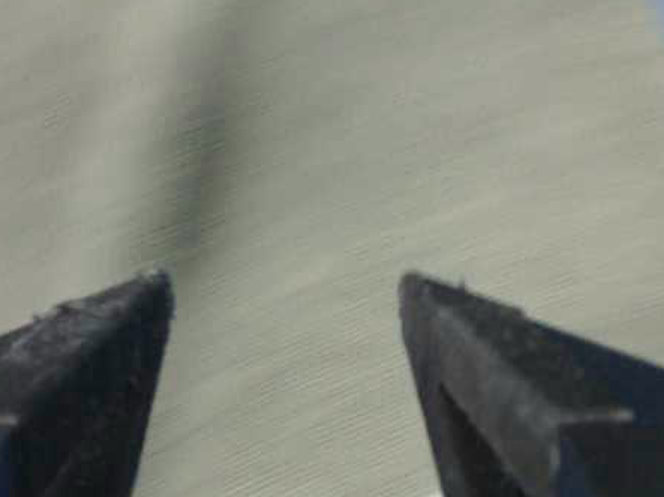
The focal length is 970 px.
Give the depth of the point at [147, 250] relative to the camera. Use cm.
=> 28.2 cm or so.
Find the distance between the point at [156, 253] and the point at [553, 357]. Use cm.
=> Best guess: 19.4 cm.
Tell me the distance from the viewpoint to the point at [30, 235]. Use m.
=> That's 0.278 m.
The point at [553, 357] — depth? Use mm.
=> Roughly 103 mm.
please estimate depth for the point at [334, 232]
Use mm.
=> It's about 289 mm away.
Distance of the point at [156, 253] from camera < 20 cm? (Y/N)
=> N
